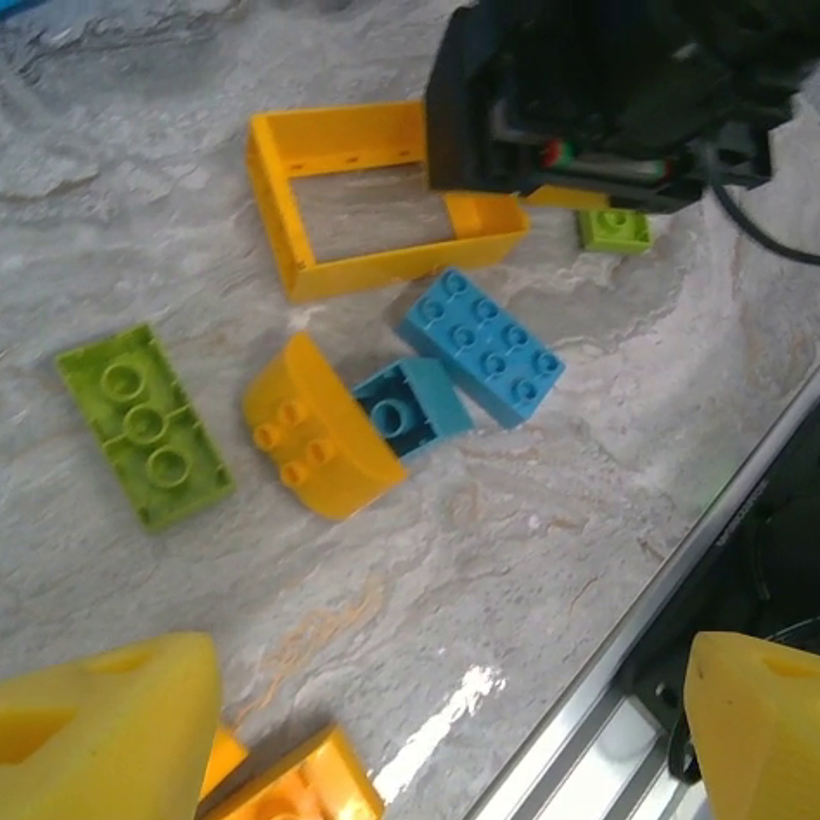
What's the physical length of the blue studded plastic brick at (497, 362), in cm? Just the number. 6.2
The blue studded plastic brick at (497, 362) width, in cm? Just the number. 3.4
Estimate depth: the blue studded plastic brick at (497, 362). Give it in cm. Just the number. 26.9
